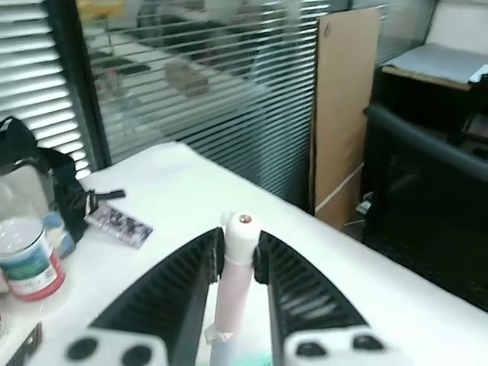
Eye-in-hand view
Q: Ignore everything else; how wide is the small card at [130, 230]?
A: about 4.3 cm
Q: Longest visible extent of the small card at [130, 230]?
A: about 9.9 cm
Q: Depth estimate for the small card at [130, 230], please.
A: about 57.5 cm
